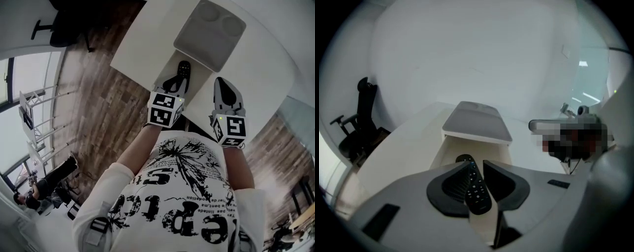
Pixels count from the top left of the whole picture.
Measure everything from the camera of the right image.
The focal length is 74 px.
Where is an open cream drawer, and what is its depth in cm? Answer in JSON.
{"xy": [448, 154], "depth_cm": 21.1}
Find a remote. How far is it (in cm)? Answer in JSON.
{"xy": [477, 189], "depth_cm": 11.7}
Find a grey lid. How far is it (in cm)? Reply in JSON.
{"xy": [476, 123], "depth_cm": 22.3}
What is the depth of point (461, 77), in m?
0.416
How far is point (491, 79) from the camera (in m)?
0.407
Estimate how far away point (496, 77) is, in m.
0.396
